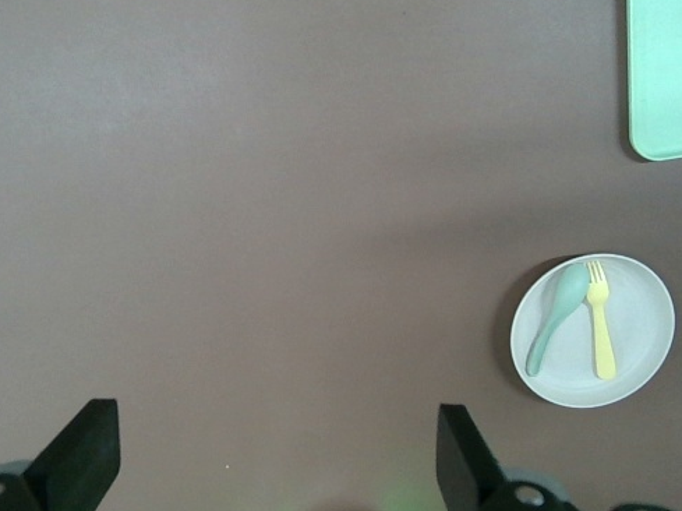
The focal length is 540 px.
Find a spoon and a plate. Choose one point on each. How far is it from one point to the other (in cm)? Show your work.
Spoon: at (551, 331), depth ≈ 65.7 cm
Plate: at (636, 309), depth ≈ 65.9 cm
Offset across the image ≈ 11.0 cm
Depth offset = 65.9 - 65.7 = 0.2 cm
Distance = √(offset across the image² + depth offset²) = √(11.0² + 0.2²) = 11.0 cm
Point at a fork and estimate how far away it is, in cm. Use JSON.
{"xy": [600, 337], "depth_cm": 66.4}
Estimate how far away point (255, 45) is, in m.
0.592
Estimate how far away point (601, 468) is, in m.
0.716
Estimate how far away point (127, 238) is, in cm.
63.7
